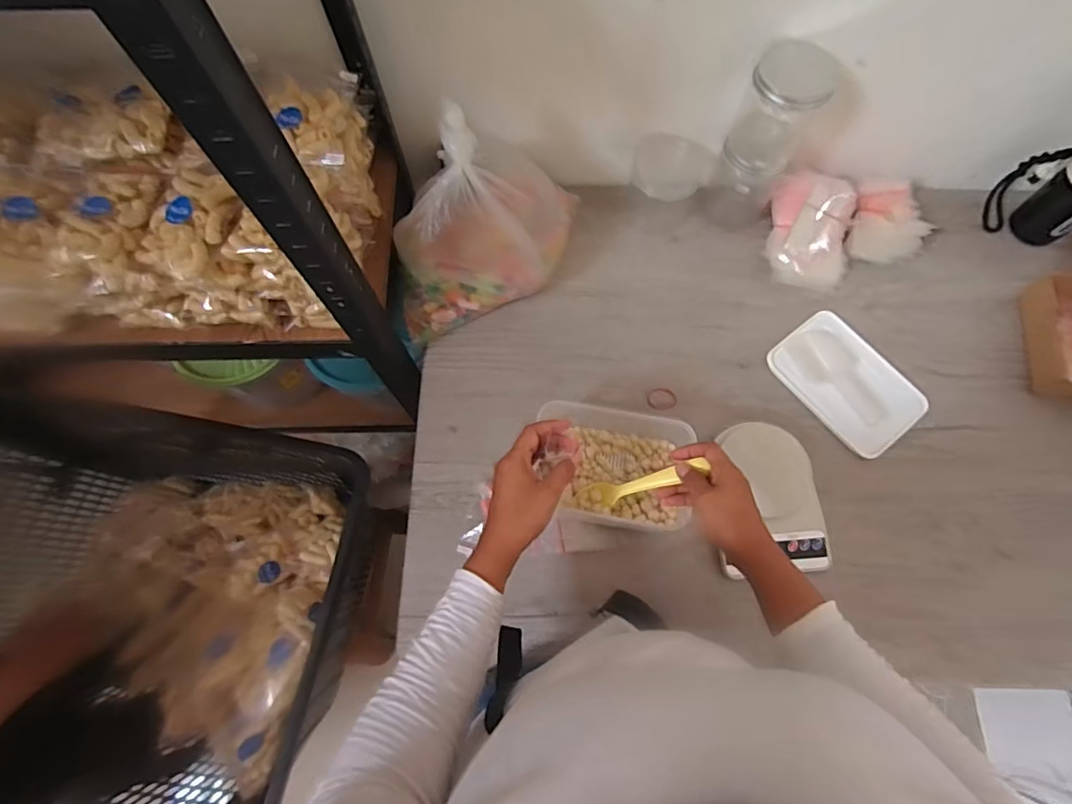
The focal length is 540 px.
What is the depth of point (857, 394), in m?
0.710
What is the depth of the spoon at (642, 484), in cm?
58.7
